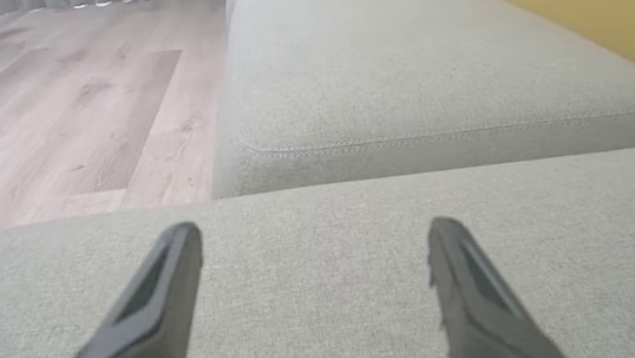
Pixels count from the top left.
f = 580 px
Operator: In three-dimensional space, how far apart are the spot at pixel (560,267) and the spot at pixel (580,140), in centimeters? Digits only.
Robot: 35.7
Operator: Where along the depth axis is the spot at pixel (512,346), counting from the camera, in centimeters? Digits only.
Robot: 7.6
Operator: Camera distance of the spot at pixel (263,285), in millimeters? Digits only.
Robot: 340
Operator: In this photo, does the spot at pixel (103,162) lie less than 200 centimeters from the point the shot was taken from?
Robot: yes
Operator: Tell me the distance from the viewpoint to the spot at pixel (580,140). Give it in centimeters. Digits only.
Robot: 63.4
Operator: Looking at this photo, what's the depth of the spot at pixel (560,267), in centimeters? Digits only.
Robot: 32.4
